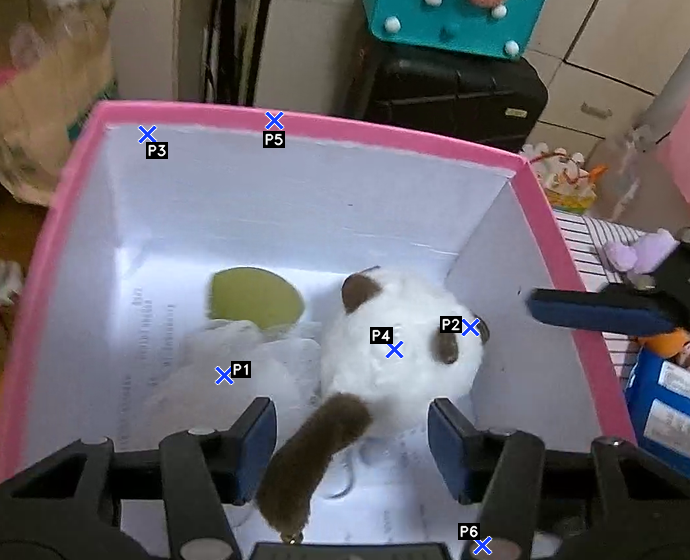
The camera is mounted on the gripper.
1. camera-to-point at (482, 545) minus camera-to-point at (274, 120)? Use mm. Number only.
-141
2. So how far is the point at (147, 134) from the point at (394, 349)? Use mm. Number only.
139
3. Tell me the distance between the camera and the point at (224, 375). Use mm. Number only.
194
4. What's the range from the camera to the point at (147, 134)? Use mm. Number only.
195
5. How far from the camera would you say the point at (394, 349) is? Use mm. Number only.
195
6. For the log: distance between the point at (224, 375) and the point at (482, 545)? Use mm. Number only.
151
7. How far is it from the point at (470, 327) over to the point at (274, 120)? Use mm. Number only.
124
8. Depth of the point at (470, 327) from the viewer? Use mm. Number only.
214
